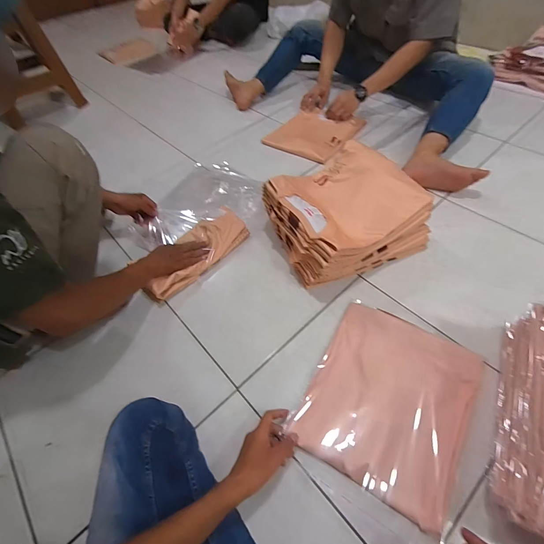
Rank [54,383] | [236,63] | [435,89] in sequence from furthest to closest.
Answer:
[236,63] → [435,89] → [54,383]

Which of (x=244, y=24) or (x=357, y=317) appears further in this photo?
(x=244, y=24)

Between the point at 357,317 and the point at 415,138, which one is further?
the point at 415,138

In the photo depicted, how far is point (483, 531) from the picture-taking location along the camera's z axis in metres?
0.473

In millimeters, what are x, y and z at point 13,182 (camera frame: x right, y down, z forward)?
(-372, -129, 438)

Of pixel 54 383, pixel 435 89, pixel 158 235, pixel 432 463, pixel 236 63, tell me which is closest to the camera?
pixel 432 463

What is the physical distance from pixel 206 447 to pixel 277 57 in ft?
4.870

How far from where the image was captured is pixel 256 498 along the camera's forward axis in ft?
1.680

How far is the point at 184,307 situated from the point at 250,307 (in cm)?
16.3

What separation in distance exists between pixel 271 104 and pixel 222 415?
132.5 centimetres

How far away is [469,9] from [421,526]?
222.3 cm

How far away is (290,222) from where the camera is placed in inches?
27.84

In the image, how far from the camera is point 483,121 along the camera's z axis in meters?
1.125

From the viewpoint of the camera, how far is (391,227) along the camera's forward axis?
2.333 ft

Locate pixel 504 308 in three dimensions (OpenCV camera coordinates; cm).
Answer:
(51.0, 8.1, 66.8)

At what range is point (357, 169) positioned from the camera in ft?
2.598

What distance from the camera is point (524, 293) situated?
664 millimetres

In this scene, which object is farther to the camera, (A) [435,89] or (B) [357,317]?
(A) [435,89]

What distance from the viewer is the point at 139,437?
46.2 centimetres

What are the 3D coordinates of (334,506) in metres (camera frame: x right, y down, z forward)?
(0.104, 0.390, 0.506)

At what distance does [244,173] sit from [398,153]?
0.550m

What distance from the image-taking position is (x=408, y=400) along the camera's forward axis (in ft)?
1.861

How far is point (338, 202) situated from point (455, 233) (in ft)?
1.117
